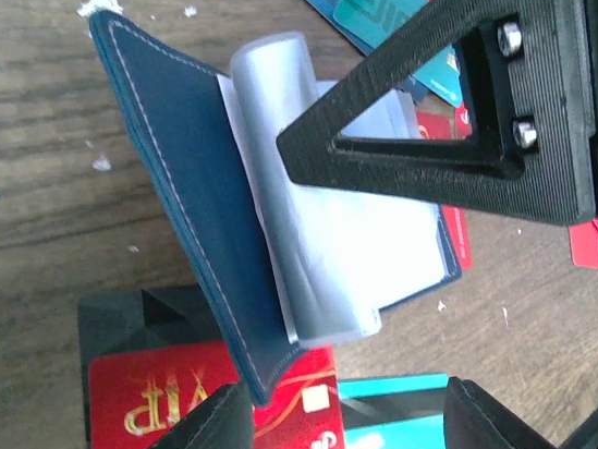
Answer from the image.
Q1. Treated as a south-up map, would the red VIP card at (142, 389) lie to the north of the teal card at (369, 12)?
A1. yes

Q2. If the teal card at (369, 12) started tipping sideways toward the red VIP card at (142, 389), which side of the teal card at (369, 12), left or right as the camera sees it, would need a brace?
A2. left

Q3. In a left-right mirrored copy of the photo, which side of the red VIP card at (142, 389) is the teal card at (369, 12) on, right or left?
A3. left

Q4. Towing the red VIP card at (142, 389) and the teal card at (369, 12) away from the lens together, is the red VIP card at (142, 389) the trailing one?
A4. yes

